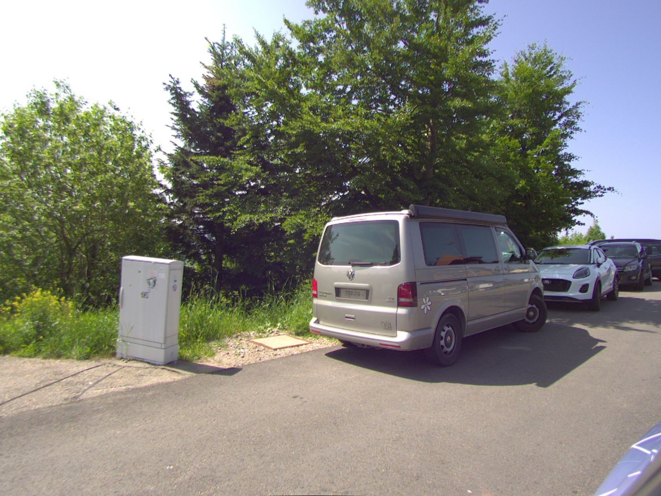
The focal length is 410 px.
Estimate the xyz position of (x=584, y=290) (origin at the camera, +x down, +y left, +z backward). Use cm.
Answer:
(92, -577, -955)

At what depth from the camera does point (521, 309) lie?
6.96m

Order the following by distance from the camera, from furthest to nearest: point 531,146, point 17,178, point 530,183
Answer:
point 531,146 > point 530,183 > point 17,178

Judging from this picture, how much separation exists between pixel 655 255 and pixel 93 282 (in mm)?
21150

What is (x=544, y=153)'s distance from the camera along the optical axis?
16761 mm

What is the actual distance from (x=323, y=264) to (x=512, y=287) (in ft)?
10.2

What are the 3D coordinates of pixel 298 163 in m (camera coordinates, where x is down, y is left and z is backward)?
(-2.30, 0.91, -11.61)

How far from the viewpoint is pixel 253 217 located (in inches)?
364

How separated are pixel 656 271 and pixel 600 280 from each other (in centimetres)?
924

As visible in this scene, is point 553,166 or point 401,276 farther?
point 553,166

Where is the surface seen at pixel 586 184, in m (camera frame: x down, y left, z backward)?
(-2.53, -10.52, -17.28)

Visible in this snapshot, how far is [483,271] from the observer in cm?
598

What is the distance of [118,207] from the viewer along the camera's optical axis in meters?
9.62

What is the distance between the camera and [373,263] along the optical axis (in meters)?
5.12

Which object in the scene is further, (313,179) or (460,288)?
(313,179)

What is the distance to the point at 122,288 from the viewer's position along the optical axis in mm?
5349

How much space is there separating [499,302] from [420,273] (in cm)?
201

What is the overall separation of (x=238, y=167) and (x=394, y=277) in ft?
22.3

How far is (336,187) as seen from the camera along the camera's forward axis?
1027cm

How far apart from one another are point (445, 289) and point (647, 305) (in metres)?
8.14

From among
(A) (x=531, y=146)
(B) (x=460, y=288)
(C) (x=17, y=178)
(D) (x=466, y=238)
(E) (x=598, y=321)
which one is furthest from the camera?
(A) (x=531, y=146)

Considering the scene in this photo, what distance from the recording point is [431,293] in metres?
4.99

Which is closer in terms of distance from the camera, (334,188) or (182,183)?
(334,188)
